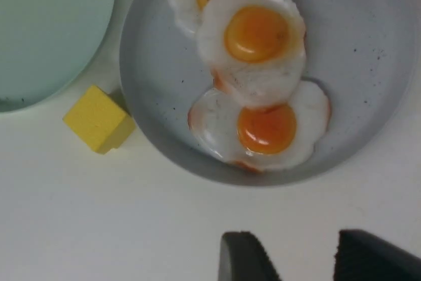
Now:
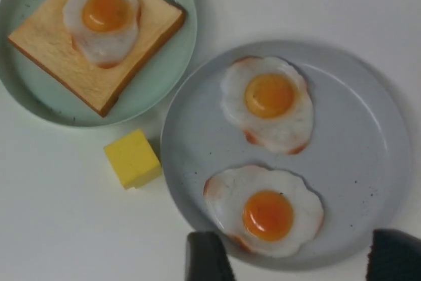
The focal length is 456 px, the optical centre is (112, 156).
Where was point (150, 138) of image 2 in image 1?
[108, 92]
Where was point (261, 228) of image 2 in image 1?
[263, 142]
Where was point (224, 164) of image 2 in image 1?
[200, 87]
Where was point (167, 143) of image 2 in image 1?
[131, 86]
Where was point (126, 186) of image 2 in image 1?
[100, 151]
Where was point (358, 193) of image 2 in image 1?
[362, 62]
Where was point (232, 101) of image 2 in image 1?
[186, 14]
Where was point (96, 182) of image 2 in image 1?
[74, 158]
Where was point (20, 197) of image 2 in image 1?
[3, 201]
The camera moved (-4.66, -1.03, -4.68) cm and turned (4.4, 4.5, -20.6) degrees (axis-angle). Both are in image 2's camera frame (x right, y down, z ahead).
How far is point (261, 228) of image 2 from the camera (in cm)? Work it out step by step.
In image 1: (263, 142)
Lens distortion: small
Corrected for the turn = (263, 142) rotated by (-4.4, -4.5, 20.6) degrees = (215, 223)
Disparity in x = 215 − 261 = -46 px
Pixels from centre = 215 − 112 = 103 px
Depth = (focal length × move right − pixels from centre × move ahead) ÷ disparity = (456 × (-4.66) − 103 × (-4.68)) ÷ (-46) = (-2124.96 − (-482.04)) ÷ (-46) = -1642.92 ÷ (-46) = 35.7 cm
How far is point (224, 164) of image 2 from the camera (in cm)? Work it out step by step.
In image 1: (200, 87)
Lens distortion: small
Corrected for the turn = (200, 87) rotated by (-4.4, -4.5, 20.6) degrees = (176, 151)
Disparity in x = 176 − 224 = -48 px
Pixels from centre = 176 − 112 = 64 px
Depth = (focal length × move right − pixels from centre × move ahead) ÷ disparity = (456 × (-4.66) − 64 × (-4.68)) ÷ (-48) = (-2124.96 − (-299.52)) ÷ (-48) = -1825.44 ÷ (-48) = 38.0 cm
